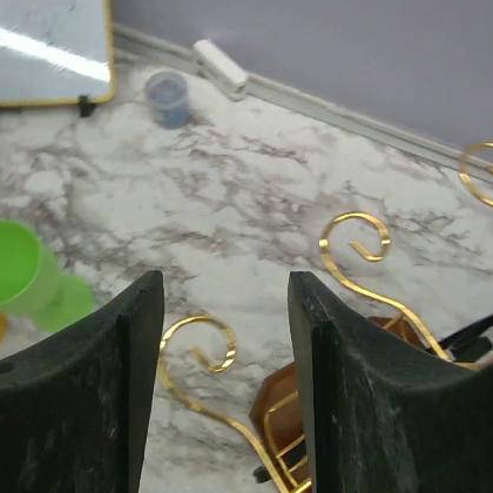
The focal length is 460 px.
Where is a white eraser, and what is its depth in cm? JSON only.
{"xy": [213, 61], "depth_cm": 66.9}
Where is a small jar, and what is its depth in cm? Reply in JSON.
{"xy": [166, 89], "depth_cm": 63.1}
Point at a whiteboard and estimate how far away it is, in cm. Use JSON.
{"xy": [1, 22], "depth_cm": 62.7}
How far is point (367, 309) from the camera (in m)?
0.566
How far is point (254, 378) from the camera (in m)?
0.532
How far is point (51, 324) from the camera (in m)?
0.551
